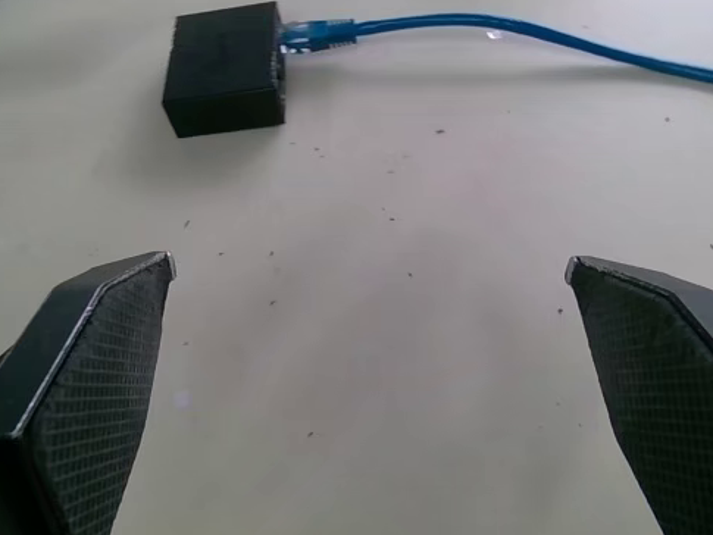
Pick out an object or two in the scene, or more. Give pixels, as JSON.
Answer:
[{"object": "blue Ethernet cable", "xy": [554, 38]}]

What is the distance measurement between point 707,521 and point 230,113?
7.83 inches

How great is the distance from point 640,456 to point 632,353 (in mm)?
14

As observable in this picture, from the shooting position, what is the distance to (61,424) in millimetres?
61

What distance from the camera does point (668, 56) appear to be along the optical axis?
23.4 centimetres

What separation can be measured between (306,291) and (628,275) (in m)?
0.11

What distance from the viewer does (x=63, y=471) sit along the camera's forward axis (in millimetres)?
61

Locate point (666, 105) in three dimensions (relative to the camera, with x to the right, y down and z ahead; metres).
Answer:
(0.116, -0.061, 0.219)

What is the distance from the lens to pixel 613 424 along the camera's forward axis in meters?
0.09

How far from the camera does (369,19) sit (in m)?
0.26

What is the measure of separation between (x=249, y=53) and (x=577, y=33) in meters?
0.14

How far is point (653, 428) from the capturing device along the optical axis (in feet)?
0.26

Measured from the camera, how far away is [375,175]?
21.6 cm

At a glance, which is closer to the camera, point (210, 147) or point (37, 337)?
point (37, 337)

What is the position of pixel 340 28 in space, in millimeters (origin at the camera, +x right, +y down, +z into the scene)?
(-7, -102, 243)

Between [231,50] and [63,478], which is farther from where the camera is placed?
[231,50]

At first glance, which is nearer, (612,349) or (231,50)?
(612,349)

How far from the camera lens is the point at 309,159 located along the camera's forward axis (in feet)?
0.73
